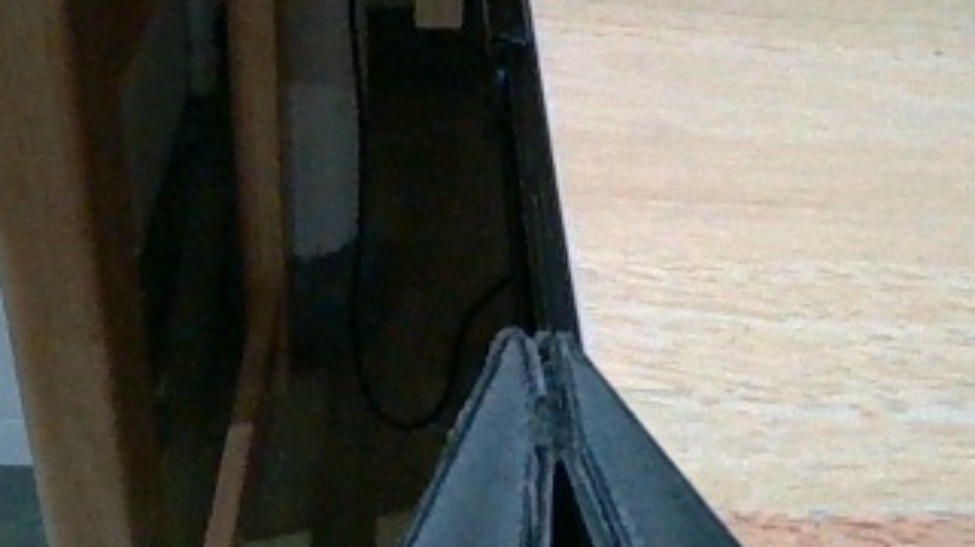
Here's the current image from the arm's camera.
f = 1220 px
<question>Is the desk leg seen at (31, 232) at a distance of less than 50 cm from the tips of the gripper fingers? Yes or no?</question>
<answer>Yes.</answer>
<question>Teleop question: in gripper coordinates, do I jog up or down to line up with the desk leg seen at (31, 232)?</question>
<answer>Down.</answer>
